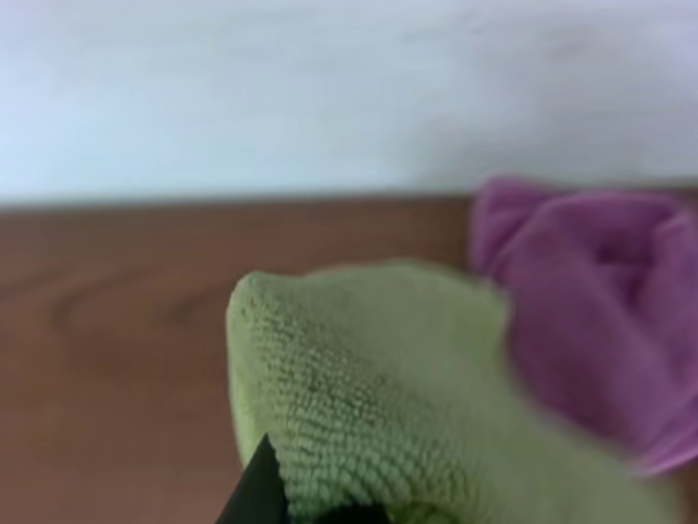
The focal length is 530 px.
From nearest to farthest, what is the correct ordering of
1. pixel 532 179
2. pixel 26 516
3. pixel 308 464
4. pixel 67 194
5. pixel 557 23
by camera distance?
pixel 308 464
pixel 557 23
pixel 26 516
pixel 532 179
pixel 67 194

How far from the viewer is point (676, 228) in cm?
34.4

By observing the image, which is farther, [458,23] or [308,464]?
[458,23]

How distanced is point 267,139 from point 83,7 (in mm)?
156

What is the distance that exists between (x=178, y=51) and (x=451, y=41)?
182 millimetres

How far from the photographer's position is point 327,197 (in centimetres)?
46.3

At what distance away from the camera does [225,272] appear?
1.434ft

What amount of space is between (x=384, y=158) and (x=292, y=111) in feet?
0.287

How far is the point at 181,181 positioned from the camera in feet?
1.519

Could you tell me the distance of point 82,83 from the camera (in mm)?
381

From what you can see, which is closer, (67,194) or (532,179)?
(532,179)

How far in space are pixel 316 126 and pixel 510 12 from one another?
0.504ft

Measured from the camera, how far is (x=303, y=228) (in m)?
0.451

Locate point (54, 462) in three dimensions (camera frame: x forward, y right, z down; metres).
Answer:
(0.374, -0.222, 0.151)

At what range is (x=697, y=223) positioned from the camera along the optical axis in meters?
0.424

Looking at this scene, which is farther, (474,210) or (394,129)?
(474,210)

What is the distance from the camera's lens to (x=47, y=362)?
16.25 inches

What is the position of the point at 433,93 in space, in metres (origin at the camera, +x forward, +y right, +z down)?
(0.381, 0.059, -0.119)

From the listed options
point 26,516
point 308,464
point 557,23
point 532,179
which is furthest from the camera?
point 532,179

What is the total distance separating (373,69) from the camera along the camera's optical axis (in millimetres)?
363

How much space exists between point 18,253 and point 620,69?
510 mm

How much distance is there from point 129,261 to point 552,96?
36.0 centimetres

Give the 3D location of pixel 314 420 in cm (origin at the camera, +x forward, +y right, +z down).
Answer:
(7.7, -0.5, 2.3)
